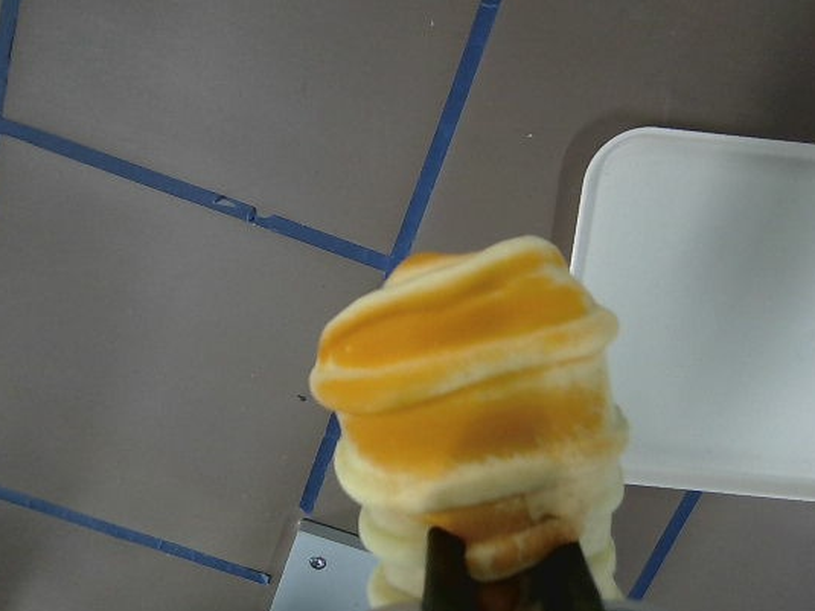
Find the distance between the cream-white rectangular tray at pixel 762,270 and the camera. I need it in cm.
Answer:
41.6 centimeters.
The cream-white rectangular tray at pixel 762,270 sits on which side of the fingers, left or right?
Answer:
Right.
